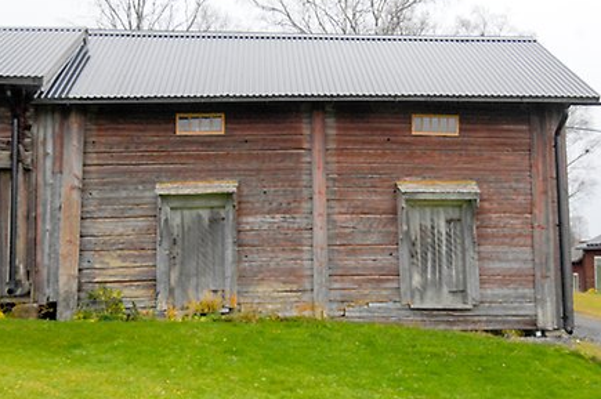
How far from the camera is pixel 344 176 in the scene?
489 inches

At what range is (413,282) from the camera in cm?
1220

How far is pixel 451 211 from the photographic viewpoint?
40.5 feet

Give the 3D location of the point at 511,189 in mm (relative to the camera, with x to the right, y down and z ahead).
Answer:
(4500, -206, 12457)

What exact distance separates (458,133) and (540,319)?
4.27 metres

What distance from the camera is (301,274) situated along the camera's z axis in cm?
1220

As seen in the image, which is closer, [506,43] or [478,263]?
[478,263]

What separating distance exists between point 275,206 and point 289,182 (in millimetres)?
572

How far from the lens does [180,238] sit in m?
12.2

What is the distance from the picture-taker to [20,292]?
38.9 ft

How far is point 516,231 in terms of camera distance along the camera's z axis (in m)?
12.4

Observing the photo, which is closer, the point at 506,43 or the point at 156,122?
the point at 156,122

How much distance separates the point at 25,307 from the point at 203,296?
3.46m

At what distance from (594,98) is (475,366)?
20.7 feet

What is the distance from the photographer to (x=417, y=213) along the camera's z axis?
40.4 ft

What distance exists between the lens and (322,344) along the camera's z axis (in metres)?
10.1

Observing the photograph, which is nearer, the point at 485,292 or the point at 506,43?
the point at 485,292

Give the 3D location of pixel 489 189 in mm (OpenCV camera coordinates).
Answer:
(4020, -205, 12434)

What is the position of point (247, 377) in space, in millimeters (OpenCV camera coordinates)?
(-720, 2453, 8134)

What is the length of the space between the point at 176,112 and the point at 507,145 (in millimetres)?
7092

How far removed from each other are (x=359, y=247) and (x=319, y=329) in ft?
6.76
